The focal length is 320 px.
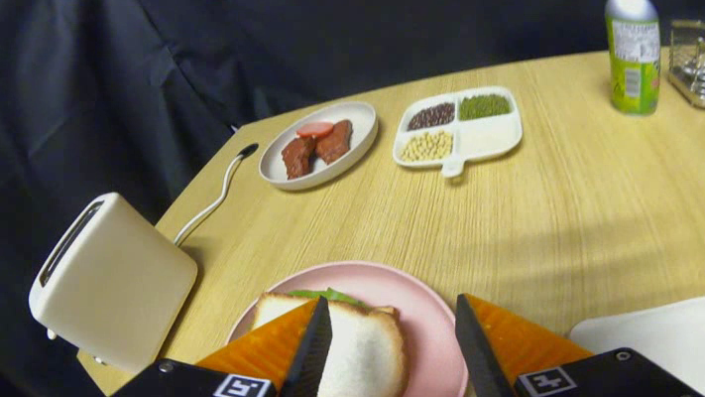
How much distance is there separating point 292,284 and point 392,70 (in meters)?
0.586

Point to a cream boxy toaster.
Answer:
[111,281]

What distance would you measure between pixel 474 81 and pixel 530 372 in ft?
1.726

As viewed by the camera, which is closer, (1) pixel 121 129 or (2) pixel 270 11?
(2) pixel 270 11

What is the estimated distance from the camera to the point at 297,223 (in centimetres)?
40.0

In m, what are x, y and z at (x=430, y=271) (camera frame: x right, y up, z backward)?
(0.064, -0.072, -0.263)

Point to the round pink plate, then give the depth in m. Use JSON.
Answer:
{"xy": [430, 355], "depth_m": 0.191}

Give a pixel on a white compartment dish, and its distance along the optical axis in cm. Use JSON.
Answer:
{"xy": [458, 126], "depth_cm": 37.5}

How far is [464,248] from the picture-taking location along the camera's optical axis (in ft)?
0.866

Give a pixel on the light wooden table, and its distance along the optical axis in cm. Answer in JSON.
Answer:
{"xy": [639, 216], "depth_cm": 18.9}

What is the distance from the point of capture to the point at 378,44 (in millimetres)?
625

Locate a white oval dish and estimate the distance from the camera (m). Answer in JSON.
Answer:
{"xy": [319, 144], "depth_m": 0.494}

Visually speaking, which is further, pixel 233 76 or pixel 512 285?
pixel 233 76

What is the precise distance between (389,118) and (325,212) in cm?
21.9

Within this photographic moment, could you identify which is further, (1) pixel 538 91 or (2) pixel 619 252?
(1) pixel 538 91

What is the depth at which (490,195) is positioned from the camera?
293mm

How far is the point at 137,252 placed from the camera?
0.309 meters

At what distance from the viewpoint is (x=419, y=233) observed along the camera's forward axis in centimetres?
30.1

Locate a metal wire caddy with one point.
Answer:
(702, 63)

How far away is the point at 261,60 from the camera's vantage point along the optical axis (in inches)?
32.48

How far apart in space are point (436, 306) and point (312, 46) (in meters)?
0.729

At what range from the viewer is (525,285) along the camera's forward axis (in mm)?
211

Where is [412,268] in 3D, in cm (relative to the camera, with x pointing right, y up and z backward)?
(5.1, -7.0, -27.4)
